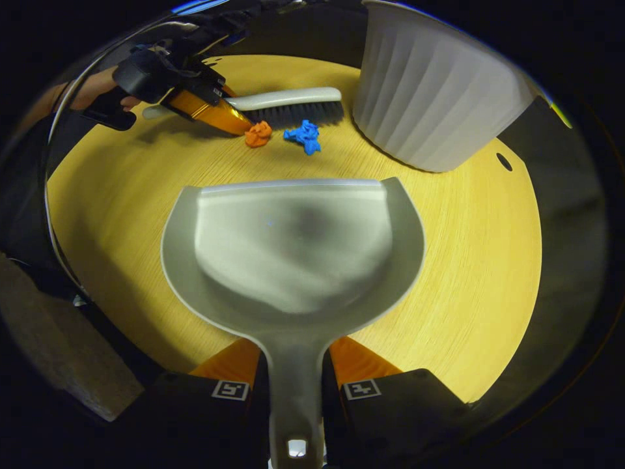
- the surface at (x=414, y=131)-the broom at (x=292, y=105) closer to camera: the surface at (x=414, y=131)
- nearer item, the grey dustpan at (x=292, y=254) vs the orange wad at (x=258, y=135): the grey dustpan
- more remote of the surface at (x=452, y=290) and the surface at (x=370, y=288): the surface at (x=452, y=290)
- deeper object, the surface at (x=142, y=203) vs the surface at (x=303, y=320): the surface at (x=142, y=203)
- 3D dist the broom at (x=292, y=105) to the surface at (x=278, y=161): 9 centimetres
